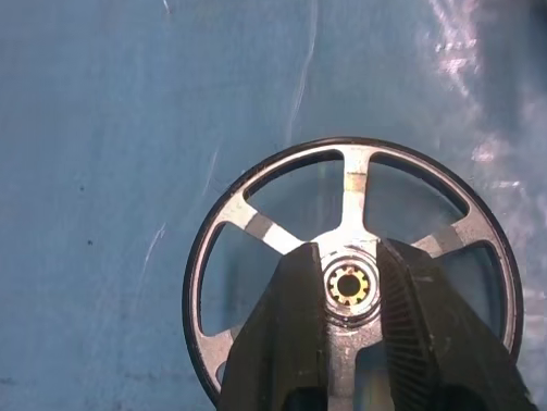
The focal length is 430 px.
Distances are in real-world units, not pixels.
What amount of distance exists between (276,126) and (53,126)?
0.100m

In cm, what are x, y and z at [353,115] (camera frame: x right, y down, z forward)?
(2.6, -2.8, 13.5)

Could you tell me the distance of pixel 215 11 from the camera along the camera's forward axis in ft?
0.533

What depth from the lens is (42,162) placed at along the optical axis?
18.1 cm

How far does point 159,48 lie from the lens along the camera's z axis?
0.555 feet

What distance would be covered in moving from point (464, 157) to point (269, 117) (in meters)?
0.064

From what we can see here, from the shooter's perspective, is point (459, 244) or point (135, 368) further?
point (135, 368)

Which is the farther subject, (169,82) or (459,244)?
(169,82)

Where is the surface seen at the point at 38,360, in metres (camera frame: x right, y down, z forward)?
(-0.089, 0.059, 0.164)

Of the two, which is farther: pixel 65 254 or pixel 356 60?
pixel 65 254

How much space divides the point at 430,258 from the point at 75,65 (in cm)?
16.7

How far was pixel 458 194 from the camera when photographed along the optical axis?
0.109 meters

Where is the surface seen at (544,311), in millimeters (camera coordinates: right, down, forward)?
(72, 28, 106)

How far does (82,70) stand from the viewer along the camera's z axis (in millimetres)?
182

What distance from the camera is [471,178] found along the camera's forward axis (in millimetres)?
118

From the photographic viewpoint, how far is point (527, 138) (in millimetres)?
115

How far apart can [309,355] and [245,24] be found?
0.426 feet

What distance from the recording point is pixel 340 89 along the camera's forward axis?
0.138 meters

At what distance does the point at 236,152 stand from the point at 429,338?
0.100 metres

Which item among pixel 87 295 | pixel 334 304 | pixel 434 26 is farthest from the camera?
pixel 87 295

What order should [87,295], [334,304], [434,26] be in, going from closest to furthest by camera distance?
[334,304], [434,26], [87,295]

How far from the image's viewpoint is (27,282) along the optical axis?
17.3 cm
